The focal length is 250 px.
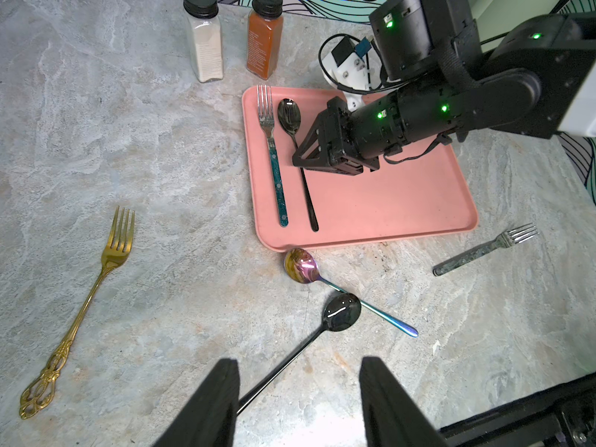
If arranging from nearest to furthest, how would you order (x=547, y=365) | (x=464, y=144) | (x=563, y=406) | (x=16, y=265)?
(x=16, y=265) → (x=563, y=406) → (x=547, y=365) → (x=464, y=144)

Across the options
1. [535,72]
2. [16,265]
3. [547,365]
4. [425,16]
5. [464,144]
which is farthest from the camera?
[464,144]

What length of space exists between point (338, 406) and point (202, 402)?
0.28m

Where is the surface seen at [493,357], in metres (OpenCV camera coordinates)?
(0.279, 0.179, 0.353)

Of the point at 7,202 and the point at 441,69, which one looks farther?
the point at 7,202

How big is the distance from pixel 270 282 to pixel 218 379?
0.802 feet

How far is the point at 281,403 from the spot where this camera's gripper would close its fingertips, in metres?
0.23

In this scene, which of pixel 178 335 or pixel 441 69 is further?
pixel 178 335

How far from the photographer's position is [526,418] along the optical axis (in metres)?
0.33

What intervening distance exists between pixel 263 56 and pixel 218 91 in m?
0.09

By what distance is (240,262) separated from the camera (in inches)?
12.76

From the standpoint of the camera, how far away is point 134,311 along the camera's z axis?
28.0 centimetres

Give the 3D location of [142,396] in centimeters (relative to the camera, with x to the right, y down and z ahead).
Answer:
(-16.0, 16.7, 25.6)

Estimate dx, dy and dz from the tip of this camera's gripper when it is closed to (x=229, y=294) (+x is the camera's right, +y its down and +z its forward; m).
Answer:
(-0.085, 0.031, 0.213)

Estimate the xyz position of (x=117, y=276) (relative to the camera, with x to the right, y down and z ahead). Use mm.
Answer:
(-207, 58, 289)

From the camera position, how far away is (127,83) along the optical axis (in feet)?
1.24

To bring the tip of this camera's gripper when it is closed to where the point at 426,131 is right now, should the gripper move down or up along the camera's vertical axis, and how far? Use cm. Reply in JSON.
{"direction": "up", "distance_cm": 14.3}

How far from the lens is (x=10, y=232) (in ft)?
0.92

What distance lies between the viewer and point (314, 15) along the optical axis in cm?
52.9

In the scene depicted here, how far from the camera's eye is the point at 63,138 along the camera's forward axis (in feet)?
1.08

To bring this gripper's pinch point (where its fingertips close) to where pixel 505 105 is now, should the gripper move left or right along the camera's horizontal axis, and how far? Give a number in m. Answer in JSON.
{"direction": "right", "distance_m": 0.172}

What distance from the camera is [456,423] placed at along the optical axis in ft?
1.03

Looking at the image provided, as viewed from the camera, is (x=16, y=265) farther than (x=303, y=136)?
No

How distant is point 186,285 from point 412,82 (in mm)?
329

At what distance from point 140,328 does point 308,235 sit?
224 mm

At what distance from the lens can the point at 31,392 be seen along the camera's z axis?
240 mm

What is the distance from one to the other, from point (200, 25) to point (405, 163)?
1.205ft
